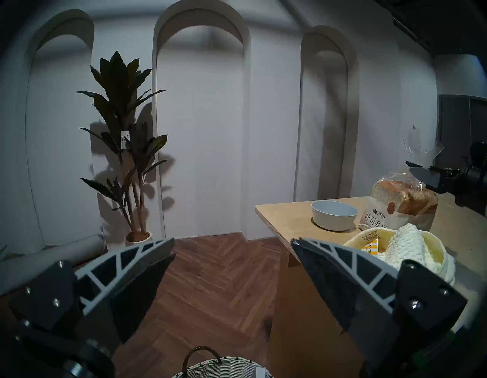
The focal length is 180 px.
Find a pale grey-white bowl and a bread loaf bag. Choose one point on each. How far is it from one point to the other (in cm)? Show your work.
Pale grey-white bowl: at (325, 215), depth ≈ 43.3 cm
Bread loaf bag: at (399, 200), depth ≈ 32.6 cm
Gap in the image plane ≈ 12.0 cm
Depth gap = 43.3 - 32.6 = 10.7 cm
Distance = √(gap in the image plane² + depth gap²) = √(12.0² + 10.7²) = 16.1 cm
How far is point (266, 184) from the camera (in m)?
1.780
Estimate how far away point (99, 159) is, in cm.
133.6
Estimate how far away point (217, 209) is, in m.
1.900
